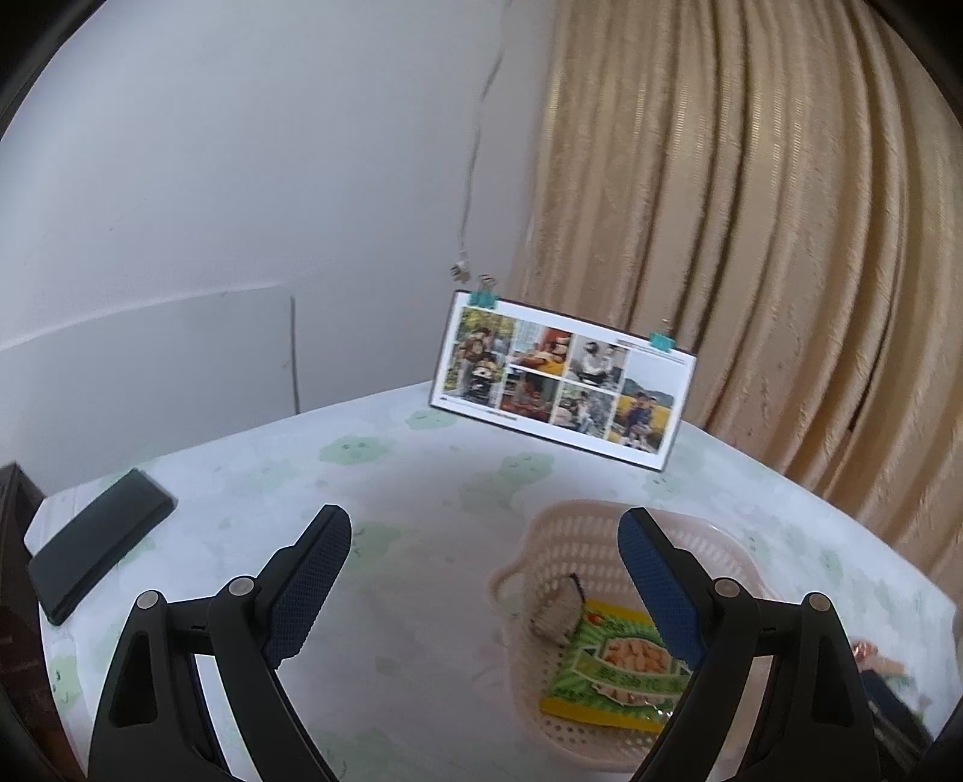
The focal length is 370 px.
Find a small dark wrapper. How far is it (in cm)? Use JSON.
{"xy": [557, 605], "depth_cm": 20.5}
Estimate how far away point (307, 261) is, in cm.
70.4
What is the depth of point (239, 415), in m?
0.72
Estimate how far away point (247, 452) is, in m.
0.30
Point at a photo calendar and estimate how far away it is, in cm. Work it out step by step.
Pixel: (563, 376)
Edge pixels: (544, 439), (577, 319)
Size in pixels = sqrt((577 - 544)^2 + (439 - 319)^2) = 124 px
Real size: about 14.2 cm
Distance = focal length * real size / size in pixels = 370 * 14.2 / 124 = 42.4 cm
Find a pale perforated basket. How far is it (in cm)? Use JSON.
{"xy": [560, 542], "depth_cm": 22.3}
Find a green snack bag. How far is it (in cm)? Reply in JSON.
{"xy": [614, 668], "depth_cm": 16.8}
